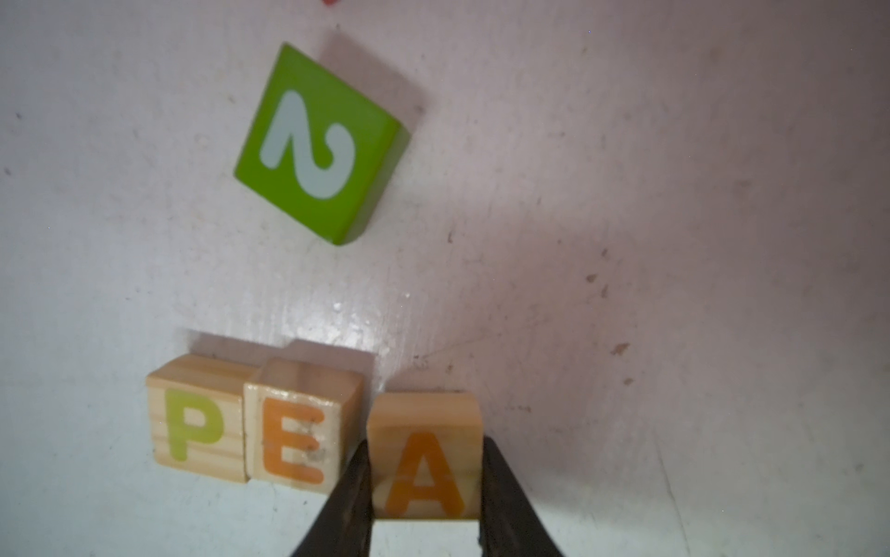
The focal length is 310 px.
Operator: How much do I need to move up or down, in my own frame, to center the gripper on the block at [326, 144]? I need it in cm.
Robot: 8.1 cm up
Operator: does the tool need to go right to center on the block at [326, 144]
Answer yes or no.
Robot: No
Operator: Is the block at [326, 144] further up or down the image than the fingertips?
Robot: Up
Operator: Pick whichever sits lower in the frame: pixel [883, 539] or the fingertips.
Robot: Pixel [883, 539]
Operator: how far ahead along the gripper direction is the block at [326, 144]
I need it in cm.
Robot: 1.4 cm
